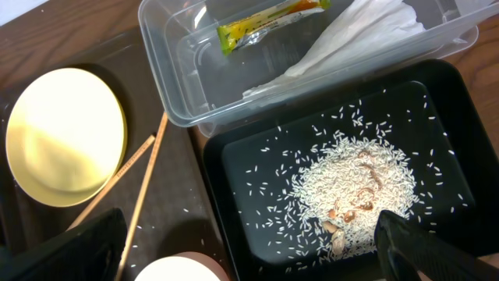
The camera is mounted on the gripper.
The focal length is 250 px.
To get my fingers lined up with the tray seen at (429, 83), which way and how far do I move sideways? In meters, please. 0.198 m right.
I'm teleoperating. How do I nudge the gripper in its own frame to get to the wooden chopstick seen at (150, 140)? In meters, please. 0.130 m left, 0.069 m down, 0.230 m forward.
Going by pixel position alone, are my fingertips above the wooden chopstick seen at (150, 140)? No.
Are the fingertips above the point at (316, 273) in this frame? Yes.
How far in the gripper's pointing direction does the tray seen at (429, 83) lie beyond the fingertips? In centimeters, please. Roughly 20.6 cm.
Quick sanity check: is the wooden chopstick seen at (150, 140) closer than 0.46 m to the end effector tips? Yes.
